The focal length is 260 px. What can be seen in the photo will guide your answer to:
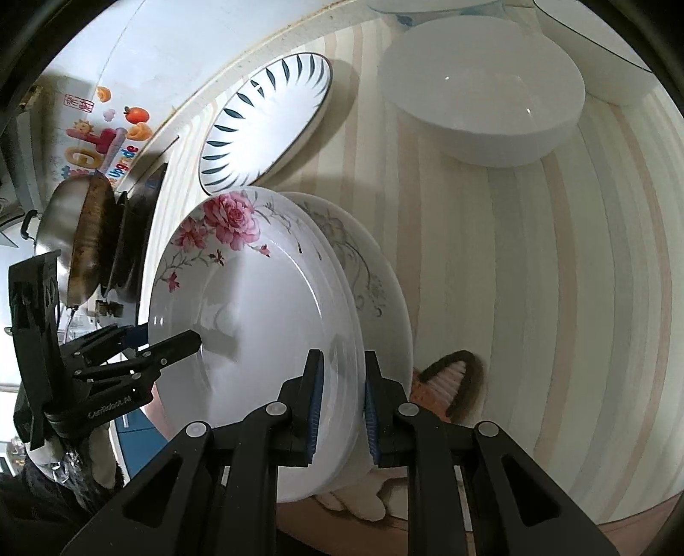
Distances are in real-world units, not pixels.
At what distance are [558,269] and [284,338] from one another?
0.565ft

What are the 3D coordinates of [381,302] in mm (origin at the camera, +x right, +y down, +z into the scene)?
(20, 6, 131)

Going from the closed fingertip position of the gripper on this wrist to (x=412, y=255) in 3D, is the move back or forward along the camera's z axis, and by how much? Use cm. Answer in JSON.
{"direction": "forward", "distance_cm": 2.3}

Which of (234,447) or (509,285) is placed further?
(509,285)

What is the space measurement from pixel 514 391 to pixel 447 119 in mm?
172

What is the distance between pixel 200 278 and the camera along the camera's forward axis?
195mm

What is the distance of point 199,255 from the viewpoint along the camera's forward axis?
18.5cm

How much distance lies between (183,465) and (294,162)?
0.226m

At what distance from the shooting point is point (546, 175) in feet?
0.366

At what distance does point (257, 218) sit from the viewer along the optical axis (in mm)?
153

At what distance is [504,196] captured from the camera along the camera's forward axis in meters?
0.126

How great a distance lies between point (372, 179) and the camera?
0.558 ft

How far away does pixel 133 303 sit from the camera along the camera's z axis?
38.9 cm

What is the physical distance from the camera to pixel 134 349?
178 millimetres

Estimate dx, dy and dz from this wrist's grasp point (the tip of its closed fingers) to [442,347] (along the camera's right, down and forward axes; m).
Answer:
(0.055, -0.005, 0.009)

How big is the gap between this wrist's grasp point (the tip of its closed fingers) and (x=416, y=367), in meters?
0.045

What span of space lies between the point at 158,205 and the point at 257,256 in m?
0.369

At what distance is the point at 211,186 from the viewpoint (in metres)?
0.234

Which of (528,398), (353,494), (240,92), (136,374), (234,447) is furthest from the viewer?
(240,92)

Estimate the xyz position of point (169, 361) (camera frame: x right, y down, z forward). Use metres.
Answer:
(-0.128, 0.053, 0.162)

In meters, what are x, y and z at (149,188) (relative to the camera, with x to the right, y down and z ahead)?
(-0.414, -0.219, 0.427)

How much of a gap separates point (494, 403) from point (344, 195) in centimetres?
16.6

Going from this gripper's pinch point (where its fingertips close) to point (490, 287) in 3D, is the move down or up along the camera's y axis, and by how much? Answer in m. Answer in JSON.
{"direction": "up", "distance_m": 0.038}

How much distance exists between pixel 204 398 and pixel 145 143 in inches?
22.88

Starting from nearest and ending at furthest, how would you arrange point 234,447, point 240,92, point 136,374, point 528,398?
point 234,447 < point 528,398 < point 136,374 < point 240,92

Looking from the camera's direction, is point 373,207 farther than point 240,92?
No
